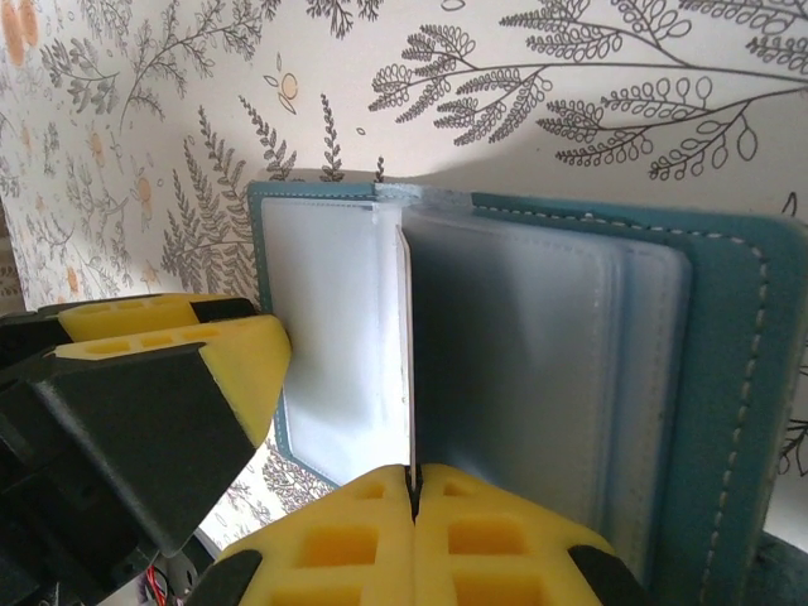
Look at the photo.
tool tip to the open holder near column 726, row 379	57 mm
